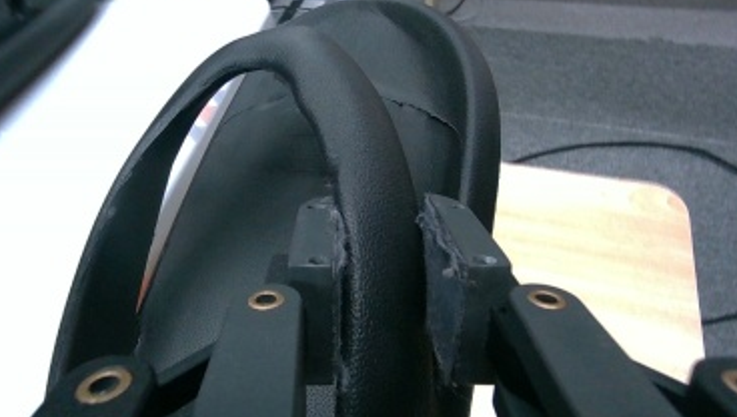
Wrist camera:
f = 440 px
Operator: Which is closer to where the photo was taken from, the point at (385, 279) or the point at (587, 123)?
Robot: point at (385, 279)
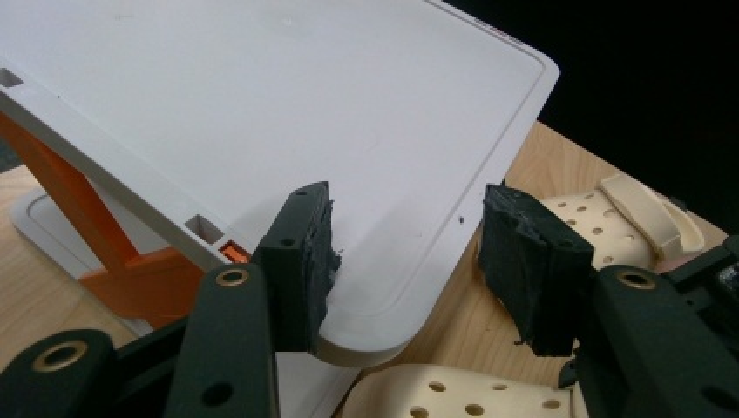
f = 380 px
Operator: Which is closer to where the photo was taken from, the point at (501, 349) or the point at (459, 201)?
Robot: point at (459, 201)
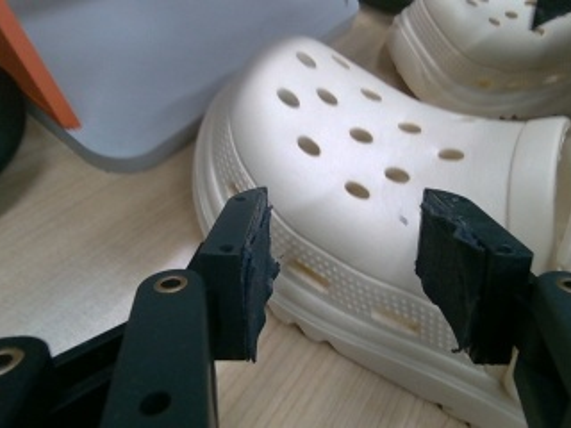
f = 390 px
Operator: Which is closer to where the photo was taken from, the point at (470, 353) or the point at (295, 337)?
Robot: point at (470, 353)
